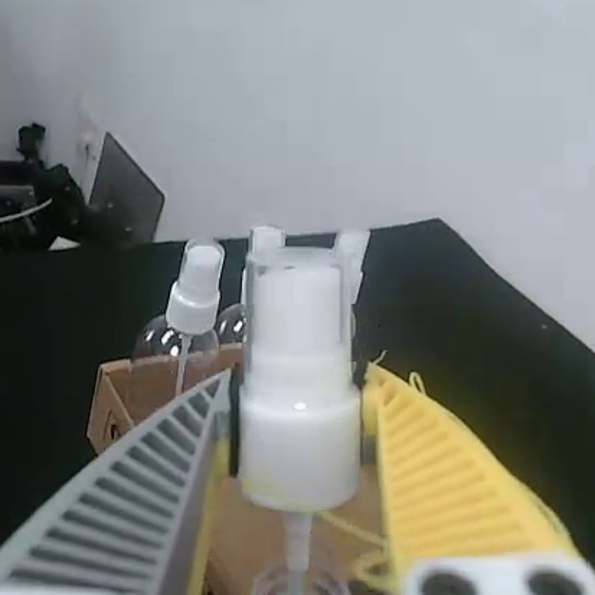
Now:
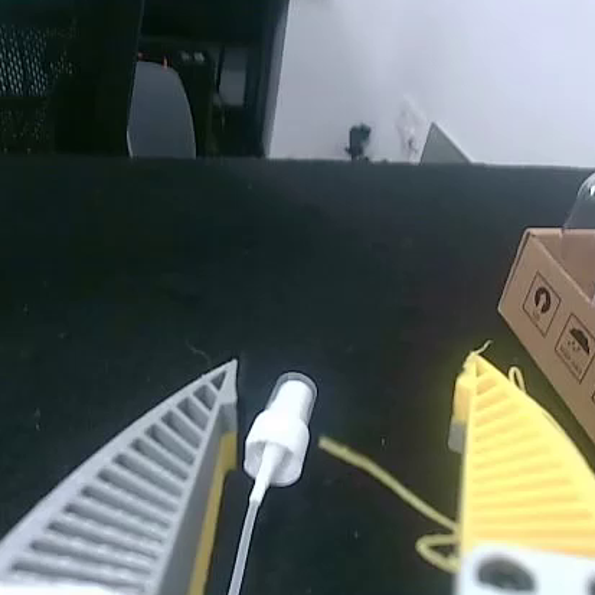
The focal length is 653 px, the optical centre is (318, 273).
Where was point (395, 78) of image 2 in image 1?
[66, 78]
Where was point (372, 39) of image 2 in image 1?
[36, 33]
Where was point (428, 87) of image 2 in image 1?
[99, 94]
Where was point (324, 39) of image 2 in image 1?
out of view
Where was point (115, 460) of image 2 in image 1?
on the gripper
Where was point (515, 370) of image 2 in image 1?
hidden
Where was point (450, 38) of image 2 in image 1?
[117, 46]
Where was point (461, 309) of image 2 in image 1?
[46, 444]
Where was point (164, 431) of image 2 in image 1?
on the gripper
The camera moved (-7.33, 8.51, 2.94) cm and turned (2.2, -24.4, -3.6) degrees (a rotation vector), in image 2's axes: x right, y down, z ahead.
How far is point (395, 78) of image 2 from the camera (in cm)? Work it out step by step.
Same point in image 1: (66, 78)
Lens distortion: small
With the camera's turn undone = (66, 78) rotated by (-2.2, 24.4, 3.6) degrees = (367, 111)
Parallax in y = 111 - 78 = 33 px
Pixels from centre = 111 - 273 = -162 px
Depth = (focal length · move down - pixels from centre · move ahead) / parallax = (653 · 8.51 - (-162) · 2.94) / 33 = (5557.03 - (-476.28)) / 33 = 6033.31 / 33 = 182.8 cm
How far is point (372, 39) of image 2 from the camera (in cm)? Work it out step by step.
Same point in image 1: (36, 33)
Lens distortion: small
With the camera's turn undone = (36, 33) rotated by (-2.2, 24.4, 3.6) degrees = (344, 71)
Parallax in y = 71 - 39 = 32 px
Pixels from centre = 71 - 273 = -202 px
Depth = (focal length · move down - pixels from centre · move ahead) / parallax = (653 · 8.51 - (-202) · 2.94) / 32 = (5557.03 - (-593.88)) / 32 = 6150.91 / 32 = 192.2 cm
